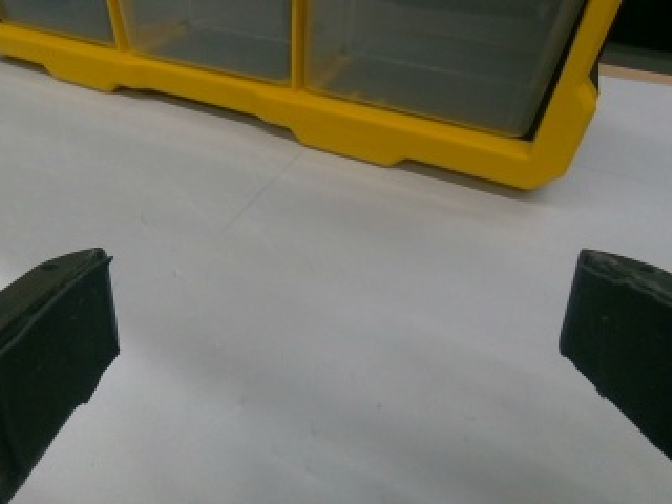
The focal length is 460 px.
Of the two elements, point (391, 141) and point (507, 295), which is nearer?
point (507, 295)

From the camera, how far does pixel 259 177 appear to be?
0.738 feet

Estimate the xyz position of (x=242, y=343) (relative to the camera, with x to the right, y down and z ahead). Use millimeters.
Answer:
(-31, 31, 151)

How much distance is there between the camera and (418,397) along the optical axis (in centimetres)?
14.2

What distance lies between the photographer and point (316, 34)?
0.721 feet

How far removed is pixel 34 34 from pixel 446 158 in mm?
279

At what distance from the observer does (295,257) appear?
18.4 centimetres

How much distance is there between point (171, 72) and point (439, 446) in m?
0.239

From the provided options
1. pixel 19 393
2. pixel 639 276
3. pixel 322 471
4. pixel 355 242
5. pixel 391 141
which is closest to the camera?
pixel 19 393

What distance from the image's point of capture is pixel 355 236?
196 mm

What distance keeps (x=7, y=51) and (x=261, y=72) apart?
200mm

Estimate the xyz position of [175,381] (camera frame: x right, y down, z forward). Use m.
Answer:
(-0.050, 0.040, 0.138)

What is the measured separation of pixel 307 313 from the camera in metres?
0.163

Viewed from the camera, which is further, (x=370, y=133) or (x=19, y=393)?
(x=370, y=133)

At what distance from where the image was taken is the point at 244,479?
0.119 m

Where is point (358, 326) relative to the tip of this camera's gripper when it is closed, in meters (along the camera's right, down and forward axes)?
(0.008, 0.020, 0.048)

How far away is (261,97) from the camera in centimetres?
24.1

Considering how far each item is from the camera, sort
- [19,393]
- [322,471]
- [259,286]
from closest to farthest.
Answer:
[19,393]
[322,471]
[259,286]

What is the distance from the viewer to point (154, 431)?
126mm

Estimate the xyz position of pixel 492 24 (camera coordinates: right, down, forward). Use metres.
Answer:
(0.063, -0.093, 0.190)

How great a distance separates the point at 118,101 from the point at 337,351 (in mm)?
226

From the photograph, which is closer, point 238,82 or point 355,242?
point 355,242

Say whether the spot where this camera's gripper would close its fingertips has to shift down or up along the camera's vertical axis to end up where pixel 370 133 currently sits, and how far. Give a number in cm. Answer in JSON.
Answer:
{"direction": "up", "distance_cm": 6.5}

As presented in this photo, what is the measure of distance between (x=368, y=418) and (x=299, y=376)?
0.081 ft

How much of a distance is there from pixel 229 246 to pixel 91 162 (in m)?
0.100

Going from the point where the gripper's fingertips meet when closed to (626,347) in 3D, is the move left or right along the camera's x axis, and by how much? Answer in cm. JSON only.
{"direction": "right", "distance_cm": 4.9}

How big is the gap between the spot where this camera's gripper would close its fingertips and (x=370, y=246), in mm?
81
